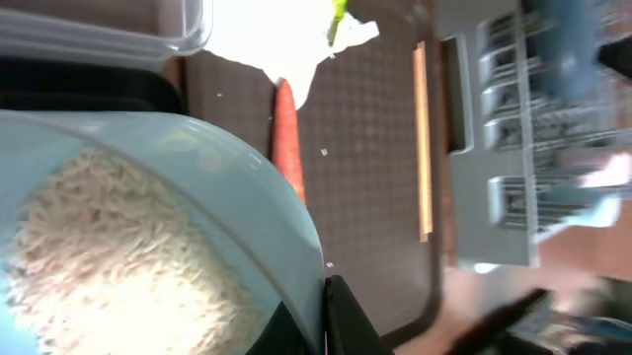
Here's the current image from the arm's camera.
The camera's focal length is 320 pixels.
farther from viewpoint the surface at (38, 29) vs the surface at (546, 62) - The surface at (546, 62)
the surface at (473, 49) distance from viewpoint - 39 centimetres
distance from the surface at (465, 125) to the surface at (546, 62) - 15 centimetres
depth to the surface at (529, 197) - 36 centimetres
